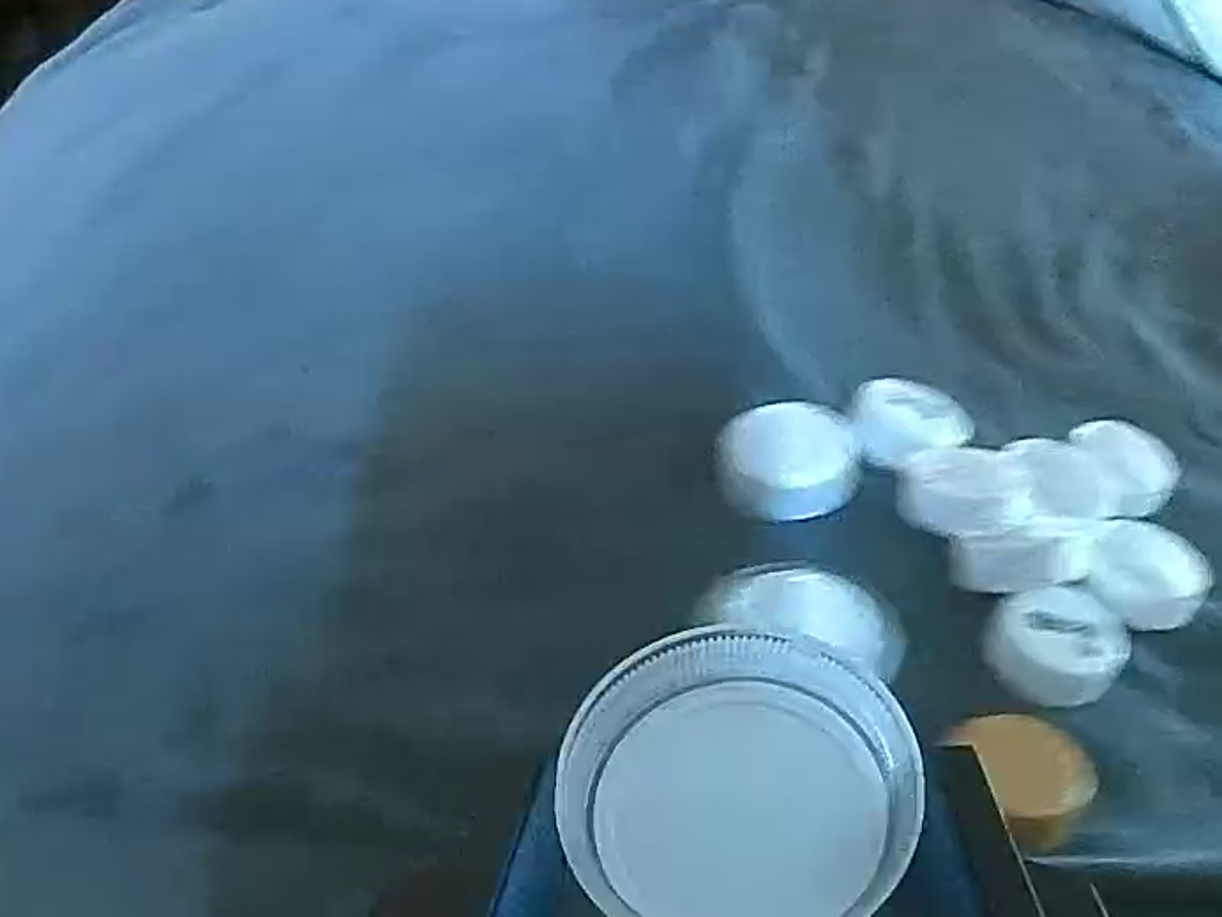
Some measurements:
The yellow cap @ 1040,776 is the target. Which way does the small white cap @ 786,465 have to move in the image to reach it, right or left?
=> Right.
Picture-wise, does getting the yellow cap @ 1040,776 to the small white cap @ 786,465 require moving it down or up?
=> Up.
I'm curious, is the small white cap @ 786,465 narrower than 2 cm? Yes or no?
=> No.
